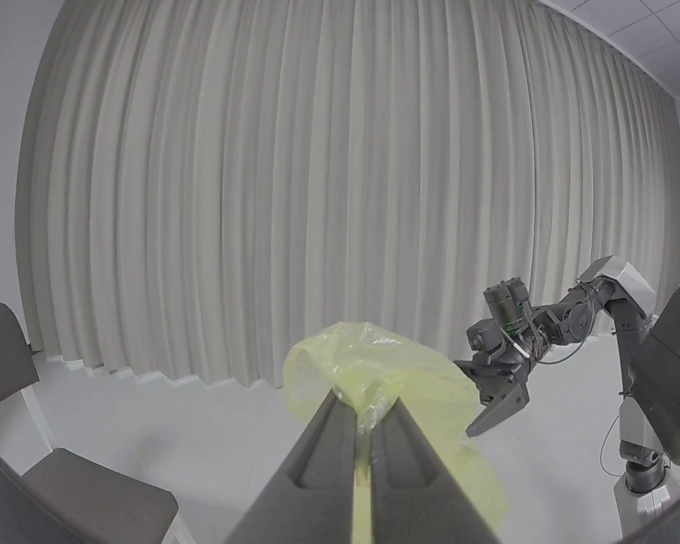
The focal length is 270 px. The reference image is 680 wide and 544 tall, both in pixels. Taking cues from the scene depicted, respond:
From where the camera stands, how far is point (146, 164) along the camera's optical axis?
1.238 meters

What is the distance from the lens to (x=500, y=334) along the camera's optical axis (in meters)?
0.297

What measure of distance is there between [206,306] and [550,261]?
2.070m

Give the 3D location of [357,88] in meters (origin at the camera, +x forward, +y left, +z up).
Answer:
(1.196, -0.081, 0.938)

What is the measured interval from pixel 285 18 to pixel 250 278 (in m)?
1.470

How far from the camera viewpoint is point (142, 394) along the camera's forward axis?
4.160ft

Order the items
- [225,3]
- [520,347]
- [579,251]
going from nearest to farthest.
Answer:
[520,347], [225,3], [579,251]

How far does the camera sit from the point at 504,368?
10.29 inches

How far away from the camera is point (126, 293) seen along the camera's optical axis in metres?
1.296

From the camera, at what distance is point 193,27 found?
1081mm

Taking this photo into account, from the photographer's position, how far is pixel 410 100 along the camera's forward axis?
1.216 metres

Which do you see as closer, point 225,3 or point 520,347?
point 520,347

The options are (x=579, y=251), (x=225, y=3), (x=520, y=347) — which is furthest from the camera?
(x=579, y=251)

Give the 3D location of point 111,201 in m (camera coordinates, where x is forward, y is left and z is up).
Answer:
(1.225, 1.293, 0.356)

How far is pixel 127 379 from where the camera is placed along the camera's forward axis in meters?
1.364

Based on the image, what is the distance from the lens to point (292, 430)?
3.825 feet

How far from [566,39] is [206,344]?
10.502ft

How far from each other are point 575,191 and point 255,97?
206.2cm

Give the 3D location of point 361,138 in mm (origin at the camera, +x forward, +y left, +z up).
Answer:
(1261, -105, 673)

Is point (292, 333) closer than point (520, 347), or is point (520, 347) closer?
point (520, 347)

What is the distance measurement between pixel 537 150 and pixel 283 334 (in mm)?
1852

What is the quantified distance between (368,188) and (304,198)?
329 millimetres
